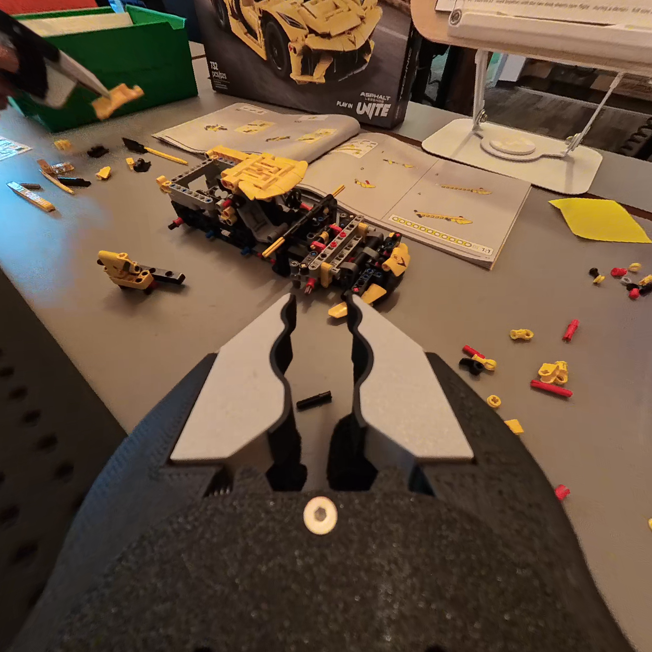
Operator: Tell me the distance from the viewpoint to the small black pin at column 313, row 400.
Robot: Approx. 18.1 cm
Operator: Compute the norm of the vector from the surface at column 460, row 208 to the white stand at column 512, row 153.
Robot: Approx. 16.8 cm
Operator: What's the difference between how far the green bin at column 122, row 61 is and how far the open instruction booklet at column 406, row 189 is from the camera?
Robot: Approx. 9.3 cm
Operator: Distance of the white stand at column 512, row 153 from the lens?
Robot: Approx. 39.0 cm
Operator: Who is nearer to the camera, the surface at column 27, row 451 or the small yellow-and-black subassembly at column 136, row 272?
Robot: The surface at column 27, row 451
